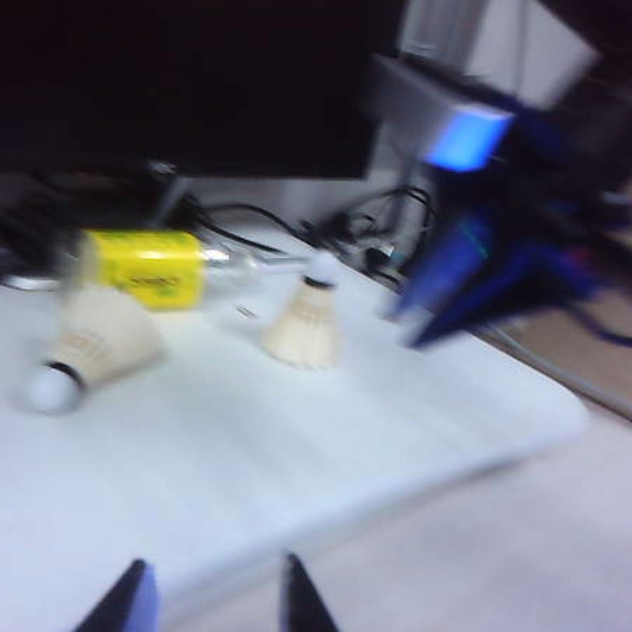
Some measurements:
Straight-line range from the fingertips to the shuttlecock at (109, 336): 0.310m.
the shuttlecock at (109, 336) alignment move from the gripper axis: Left 0.099m; down 0.117m.
